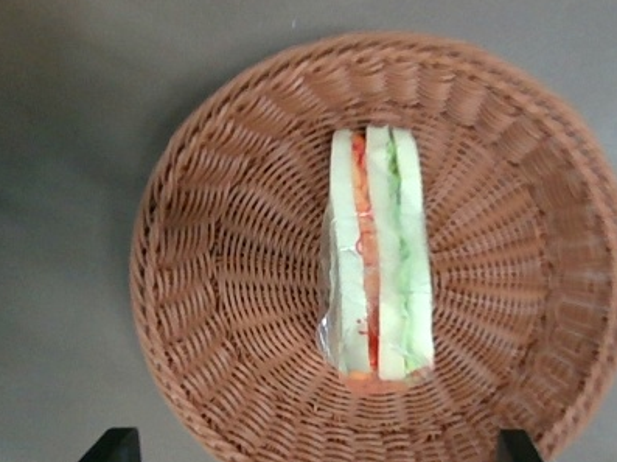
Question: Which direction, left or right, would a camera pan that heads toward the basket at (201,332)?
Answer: left

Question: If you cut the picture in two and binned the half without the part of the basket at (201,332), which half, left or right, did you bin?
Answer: right

